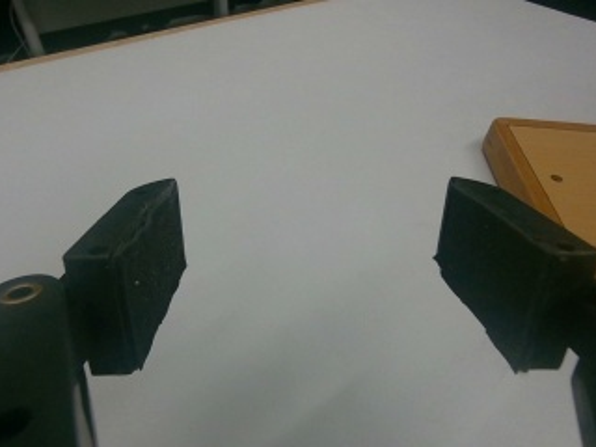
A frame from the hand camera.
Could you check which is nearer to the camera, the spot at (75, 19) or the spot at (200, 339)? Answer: the spot at (200, 339)
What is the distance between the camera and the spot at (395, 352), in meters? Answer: 0.17 meters
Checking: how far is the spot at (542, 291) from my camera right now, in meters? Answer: 0.07 meters
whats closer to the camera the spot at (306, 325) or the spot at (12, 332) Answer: the spot at (12, 332)
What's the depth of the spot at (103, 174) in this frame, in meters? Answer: 0.24 meters
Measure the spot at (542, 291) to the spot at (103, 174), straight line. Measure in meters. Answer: 0.23 meters
